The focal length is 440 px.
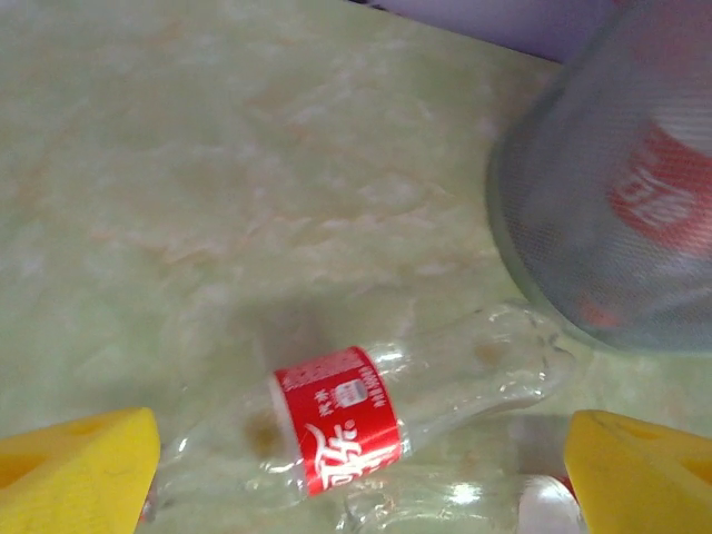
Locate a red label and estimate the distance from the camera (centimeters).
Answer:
(668, 190), 19.4 centimeters

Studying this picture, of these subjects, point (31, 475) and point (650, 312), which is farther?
point (650, 312)

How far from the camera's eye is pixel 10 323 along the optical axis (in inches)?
8.66

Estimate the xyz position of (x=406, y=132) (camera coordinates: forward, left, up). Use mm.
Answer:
(317, -37, 97)

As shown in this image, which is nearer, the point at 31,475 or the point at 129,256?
the point at 31,475

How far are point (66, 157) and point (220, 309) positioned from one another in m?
0.12

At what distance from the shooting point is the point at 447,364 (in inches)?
8.82

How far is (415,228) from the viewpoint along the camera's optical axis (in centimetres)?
29.8

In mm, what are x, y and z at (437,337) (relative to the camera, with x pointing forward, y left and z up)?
(248, -46, -40)

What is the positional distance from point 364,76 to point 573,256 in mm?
192

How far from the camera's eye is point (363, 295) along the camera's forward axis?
275 millimetres

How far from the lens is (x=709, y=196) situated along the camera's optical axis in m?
0.18

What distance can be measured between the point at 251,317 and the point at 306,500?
0.341 ft

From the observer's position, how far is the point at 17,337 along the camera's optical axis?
0.719 feet

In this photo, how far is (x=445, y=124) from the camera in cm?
32.9

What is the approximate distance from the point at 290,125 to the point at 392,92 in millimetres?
84

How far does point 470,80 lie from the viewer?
348 mm
